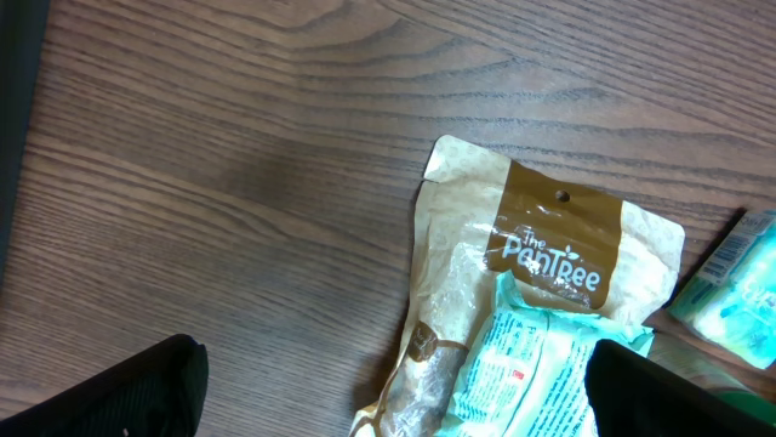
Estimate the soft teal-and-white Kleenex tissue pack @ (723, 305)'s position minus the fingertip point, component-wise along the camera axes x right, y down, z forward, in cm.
(18.2, 1.3, 11.6)

